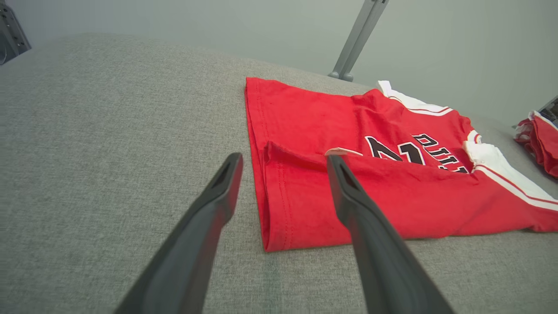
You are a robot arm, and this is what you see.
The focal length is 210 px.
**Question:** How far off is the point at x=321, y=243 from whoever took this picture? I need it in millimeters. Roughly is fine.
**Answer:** 166

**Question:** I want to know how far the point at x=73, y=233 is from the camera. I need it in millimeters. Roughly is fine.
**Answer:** 136

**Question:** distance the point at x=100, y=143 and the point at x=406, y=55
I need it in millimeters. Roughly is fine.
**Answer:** 827

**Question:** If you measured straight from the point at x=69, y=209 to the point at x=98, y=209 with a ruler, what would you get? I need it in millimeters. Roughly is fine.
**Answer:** 19

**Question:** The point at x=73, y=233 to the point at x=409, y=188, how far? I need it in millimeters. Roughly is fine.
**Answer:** 291

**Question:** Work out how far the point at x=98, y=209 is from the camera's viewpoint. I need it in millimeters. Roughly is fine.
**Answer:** 149

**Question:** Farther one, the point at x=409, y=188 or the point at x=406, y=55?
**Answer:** point at x=406, y=55

